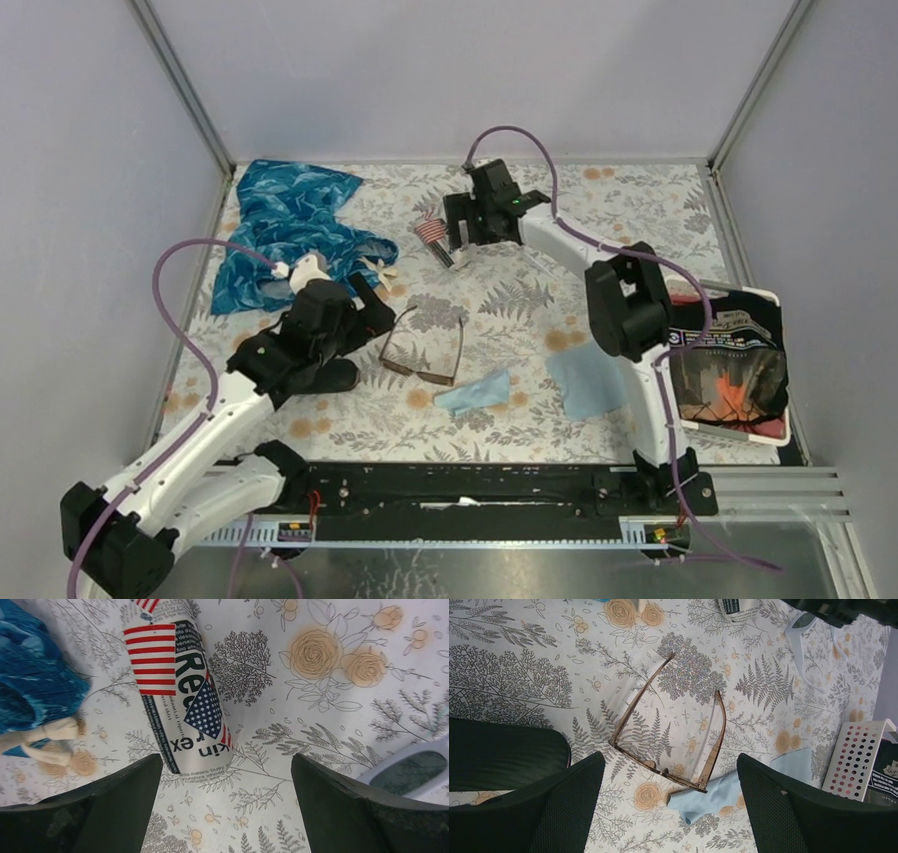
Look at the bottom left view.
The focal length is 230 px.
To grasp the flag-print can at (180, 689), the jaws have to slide left.
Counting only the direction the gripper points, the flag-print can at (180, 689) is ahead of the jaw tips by 48 mm.
